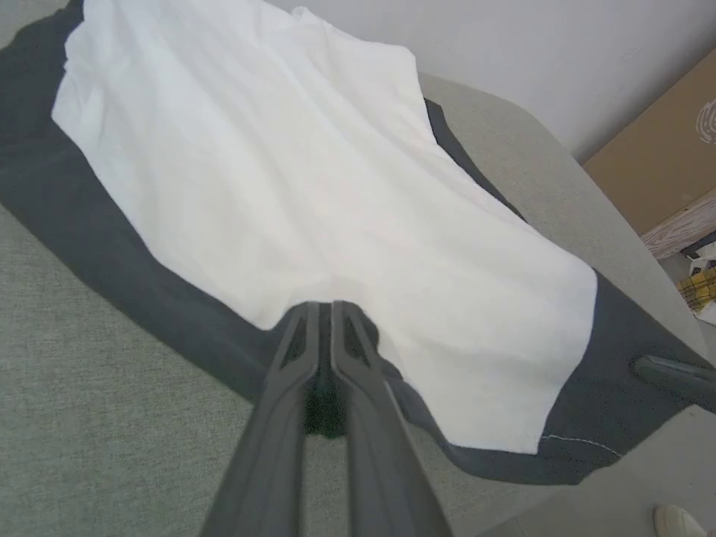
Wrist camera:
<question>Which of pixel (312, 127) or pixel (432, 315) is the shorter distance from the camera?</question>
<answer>pixel (432, 315)</answer>
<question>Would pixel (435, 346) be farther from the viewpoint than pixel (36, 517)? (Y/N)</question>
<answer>Y</answer>
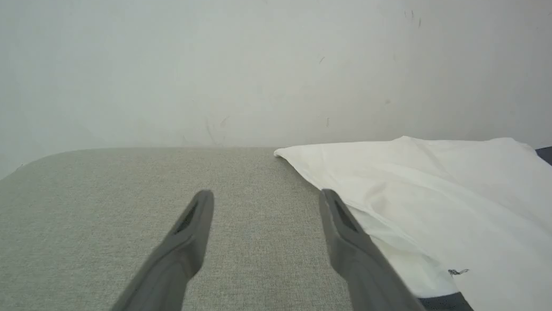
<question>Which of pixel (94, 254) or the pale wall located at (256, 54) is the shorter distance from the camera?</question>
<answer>pixel (94, 254)</answer>
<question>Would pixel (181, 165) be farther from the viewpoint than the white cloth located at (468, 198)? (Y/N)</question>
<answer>Y</answer>
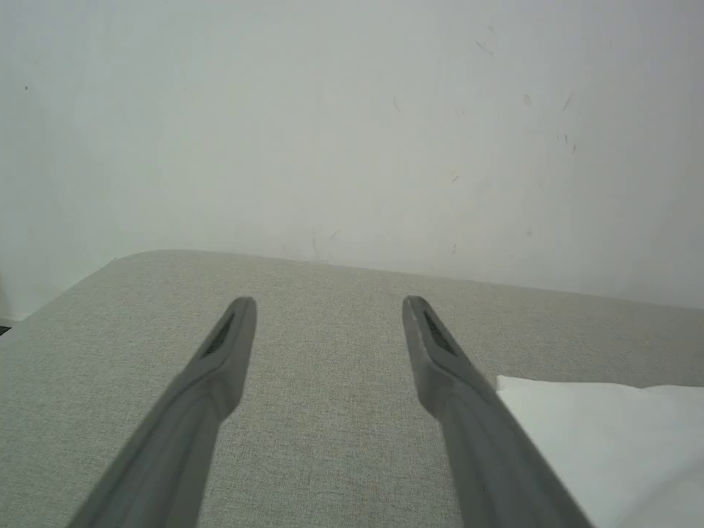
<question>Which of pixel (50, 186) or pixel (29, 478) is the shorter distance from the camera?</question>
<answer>pixel (29, 478)</answer>
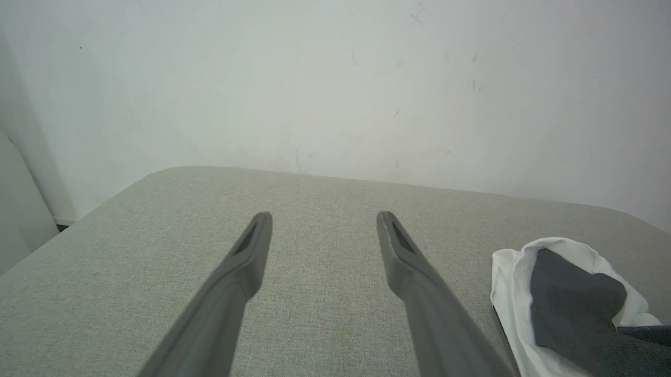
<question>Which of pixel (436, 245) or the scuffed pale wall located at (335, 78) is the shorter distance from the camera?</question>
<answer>pixel (436, 245)</answer>
